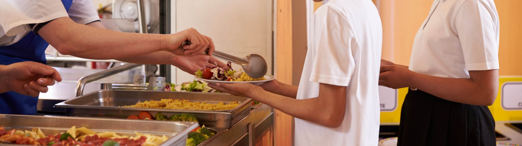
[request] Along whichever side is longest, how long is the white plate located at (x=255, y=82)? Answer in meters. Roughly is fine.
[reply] 0.2 metres
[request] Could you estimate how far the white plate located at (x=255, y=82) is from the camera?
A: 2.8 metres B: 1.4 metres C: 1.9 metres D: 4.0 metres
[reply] B: 1.4 metres
